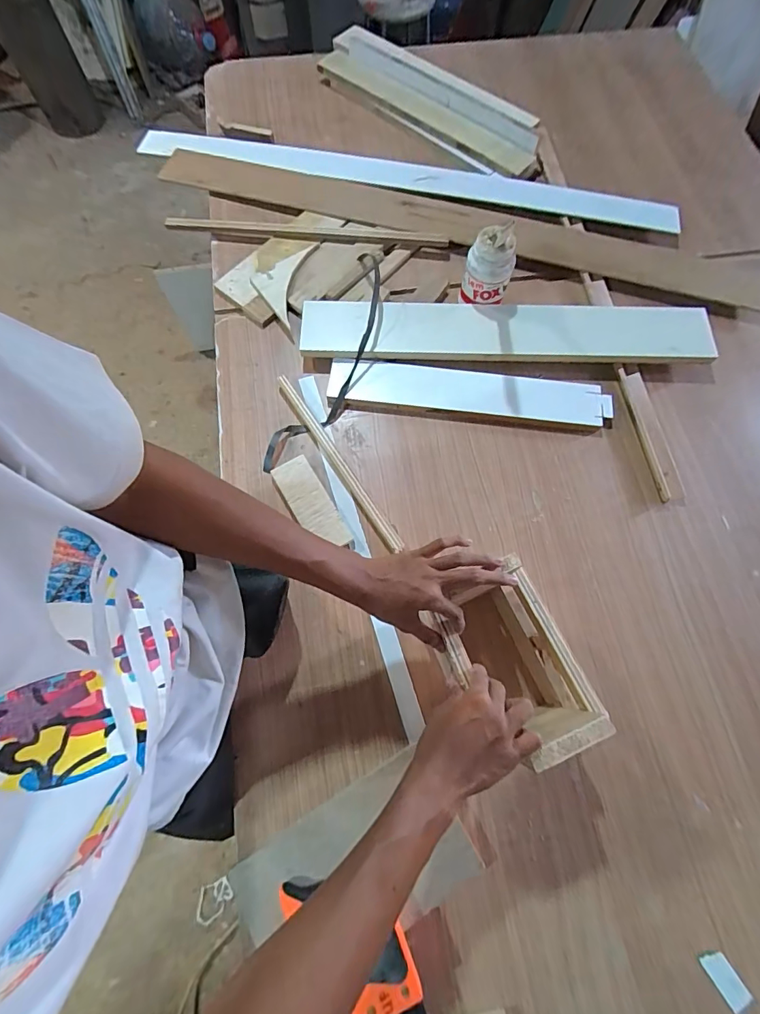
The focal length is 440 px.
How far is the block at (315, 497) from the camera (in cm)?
68.5
